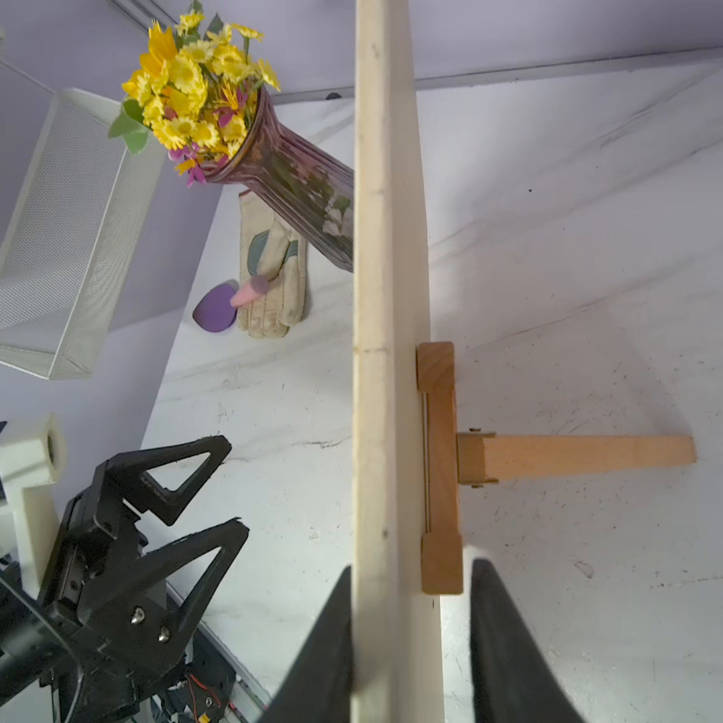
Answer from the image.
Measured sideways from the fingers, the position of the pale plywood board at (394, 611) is 0.004m left.
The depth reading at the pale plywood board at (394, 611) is 0.070m.
